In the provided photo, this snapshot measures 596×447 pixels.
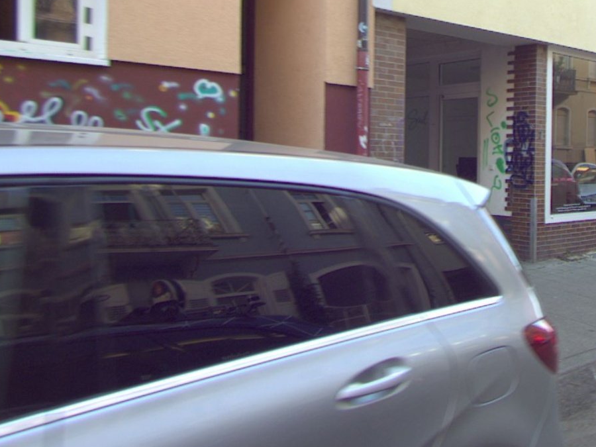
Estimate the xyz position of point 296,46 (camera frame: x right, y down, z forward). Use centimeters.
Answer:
(-1, -171, 652)

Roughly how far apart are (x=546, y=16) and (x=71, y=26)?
18.7 feet

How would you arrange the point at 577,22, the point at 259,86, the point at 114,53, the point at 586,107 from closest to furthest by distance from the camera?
the point at 114,53 → the point at 259,86 → the point at 577,22 → the point at 586,107

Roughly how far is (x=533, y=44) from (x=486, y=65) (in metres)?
0.84

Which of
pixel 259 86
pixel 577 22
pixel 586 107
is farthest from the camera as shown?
pixel 586 107

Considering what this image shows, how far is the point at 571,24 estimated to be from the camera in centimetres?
824

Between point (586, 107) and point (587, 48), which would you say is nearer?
point (587, 48)

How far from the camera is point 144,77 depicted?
5.19 m

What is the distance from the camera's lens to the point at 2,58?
4.65 metres

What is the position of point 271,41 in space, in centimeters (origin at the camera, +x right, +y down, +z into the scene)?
(-27, -185, 689)

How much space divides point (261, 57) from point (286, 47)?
1.70ft

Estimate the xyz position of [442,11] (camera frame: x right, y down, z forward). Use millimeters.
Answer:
(1580, -2230, 6914)

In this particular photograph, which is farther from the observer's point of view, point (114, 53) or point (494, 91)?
point (494, 91)

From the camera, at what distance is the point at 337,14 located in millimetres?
6108

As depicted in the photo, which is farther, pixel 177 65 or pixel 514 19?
pixel 514 19

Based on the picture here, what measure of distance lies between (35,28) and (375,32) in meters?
3.03

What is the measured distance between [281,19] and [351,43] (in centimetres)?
92

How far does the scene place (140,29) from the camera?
5.13 meters

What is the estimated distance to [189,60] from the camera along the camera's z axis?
5.36 m

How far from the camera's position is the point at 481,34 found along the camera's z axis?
7.91 meters

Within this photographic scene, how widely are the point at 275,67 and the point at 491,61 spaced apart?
3.58 m

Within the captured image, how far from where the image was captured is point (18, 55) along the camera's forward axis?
15.4 feet

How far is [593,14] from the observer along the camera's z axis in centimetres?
853
